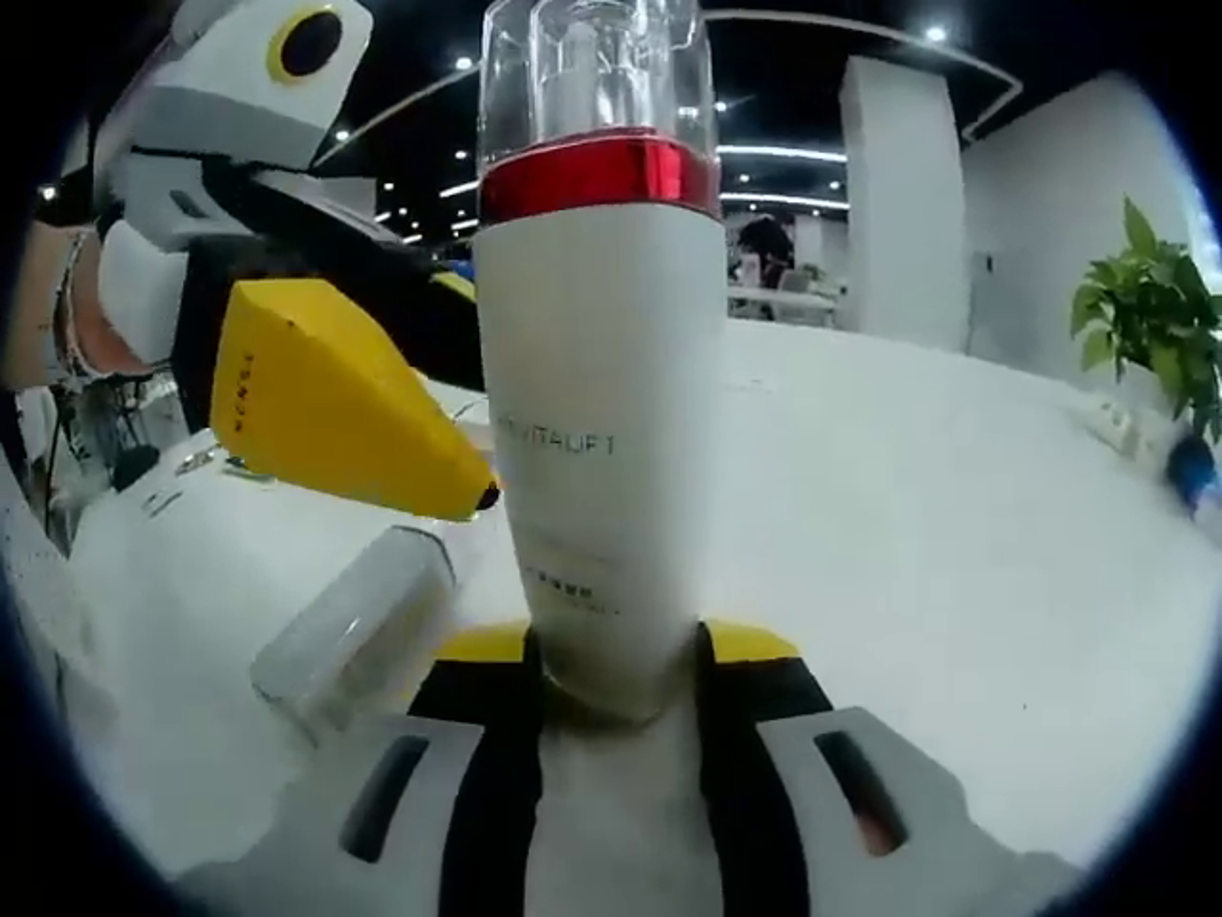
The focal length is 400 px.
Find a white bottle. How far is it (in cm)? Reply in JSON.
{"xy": [600, 243], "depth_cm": 5.2}
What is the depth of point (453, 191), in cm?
432.9
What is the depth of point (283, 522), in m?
0.179
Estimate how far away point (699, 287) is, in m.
0.060
